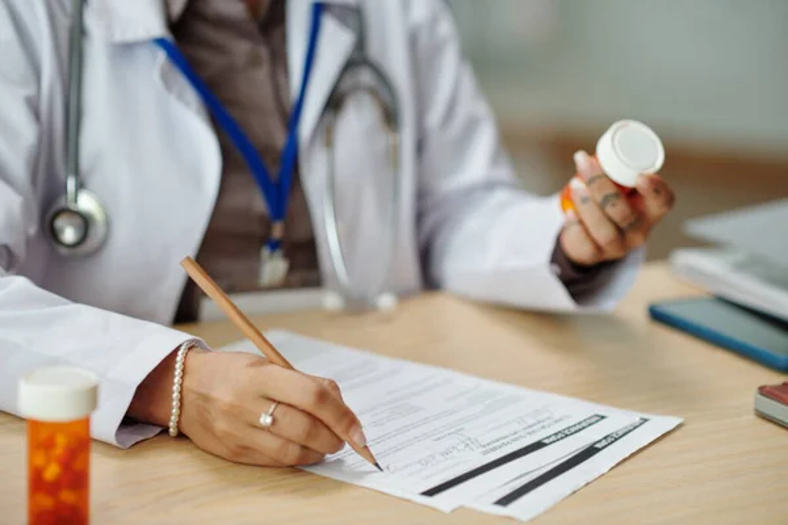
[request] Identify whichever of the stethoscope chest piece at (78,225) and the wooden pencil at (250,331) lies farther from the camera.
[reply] stethoscope chest piece
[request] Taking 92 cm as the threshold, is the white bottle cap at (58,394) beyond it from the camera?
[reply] no
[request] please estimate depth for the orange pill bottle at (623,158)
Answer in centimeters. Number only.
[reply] 95.0
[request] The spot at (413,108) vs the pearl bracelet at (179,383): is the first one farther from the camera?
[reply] yes
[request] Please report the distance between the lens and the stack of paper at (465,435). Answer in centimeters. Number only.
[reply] 87.0
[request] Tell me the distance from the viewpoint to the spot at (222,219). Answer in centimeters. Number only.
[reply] 114.1
